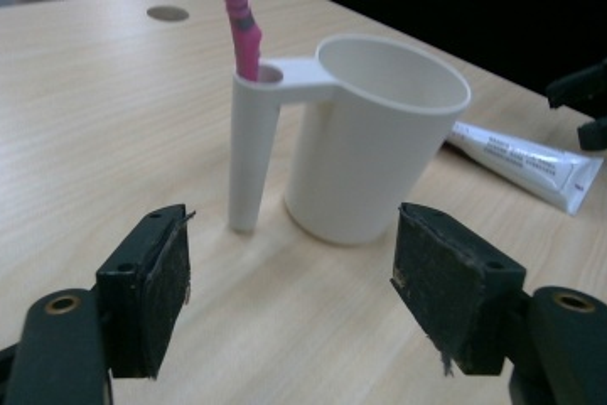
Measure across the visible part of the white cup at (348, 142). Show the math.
Physical size ≈ 11.7 cm
Endpoints: (345, 244), (353, 36)
Size in the image = √((353 - 345)² + (244 - 36)²) = 208 px
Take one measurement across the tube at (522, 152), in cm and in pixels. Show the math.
Physical size ≈ 9.9 cm
Endpoints: (468, 123), (588, 188)
Size in the image = √((588 - 468)² + (188 - 123)²) = 136 px
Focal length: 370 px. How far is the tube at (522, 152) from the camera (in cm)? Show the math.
Distance = focal length × physical size / size in the image = 370 × 9.9 / 136 = 26.9 cm
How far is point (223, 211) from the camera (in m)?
0.23
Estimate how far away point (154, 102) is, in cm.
30.1
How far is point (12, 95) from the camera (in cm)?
28.0
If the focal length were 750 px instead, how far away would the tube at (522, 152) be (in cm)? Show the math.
Distance = focal length × physical size / size in the image = 750 × 9.9 / 136 = 54.6 cm
